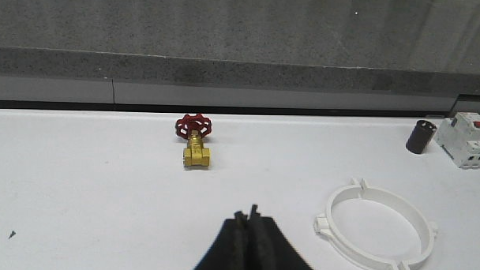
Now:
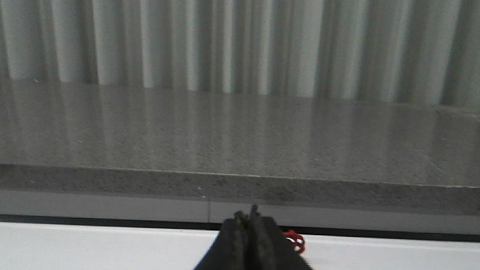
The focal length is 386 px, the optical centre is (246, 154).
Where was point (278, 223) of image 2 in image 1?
[188, 104]
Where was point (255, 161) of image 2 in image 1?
[162, 38]
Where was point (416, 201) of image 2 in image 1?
[318, 82]
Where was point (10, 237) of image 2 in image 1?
out of view
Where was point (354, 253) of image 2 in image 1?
[259, 132]
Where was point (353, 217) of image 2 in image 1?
[260, 97]
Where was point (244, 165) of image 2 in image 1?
[149, 43]
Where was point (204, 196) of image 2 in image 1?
[105, 77]
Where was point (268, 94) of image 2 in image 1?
out of view
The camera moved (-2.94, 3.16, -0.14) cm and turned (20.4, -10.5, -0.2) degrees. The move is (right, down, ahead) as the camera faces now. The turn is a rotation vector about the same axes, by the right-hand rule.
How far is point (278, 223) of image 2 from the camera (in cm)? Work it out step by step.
Match in image 1: (188, 104)
Lens distortion: small
With the camera's turn undone = (188, 104) rotated by (-20.4, 10.5, 0.2) degrees = (259, 243)
Shift in y = 243 - 223 = 20 px
Pixels from centre = 243 - 154 = 89 px
Depth = (focal length * move down - pixels from centre * move ahead) / shift = (386 * 3.16 - 89 * (-0.14)) / 20 = (1219.76 - (-12.46)) / 20 = 1232.22 / 20 = 61.6 cm
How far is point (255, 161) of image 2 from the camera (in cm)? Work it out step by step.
Match in image 1: (162, 38)
Lens distortion: small
With the camera's turn undone = (162, 38) rotated by (-20.4, 10.5, 0.2) degrees = (237, 180)
Shift in y = 180 - 161 = 19 px
Pixels from centre = 180 - 154 = 26 px
Depth = (focal length * move down - pixels from centre * move ahead) / shift = (386 * 3.16 - 26 * (-0.14)) / 19 = (1219.76 - (-3.64)) / 19 = 1223.4 / 19 = 64.4 cm
